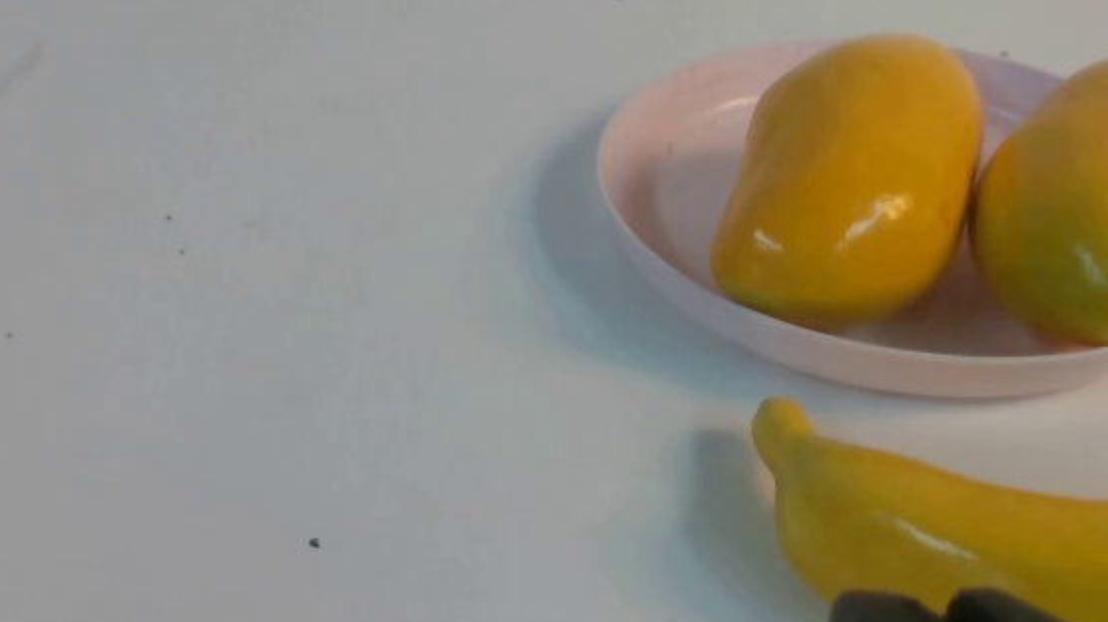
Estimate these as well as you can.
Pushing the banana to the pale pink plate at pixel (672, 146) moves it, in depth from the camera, farther
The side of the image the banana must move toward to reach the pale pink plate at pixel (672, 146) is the left.
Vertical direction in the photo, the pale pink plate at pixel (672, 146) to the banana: down.
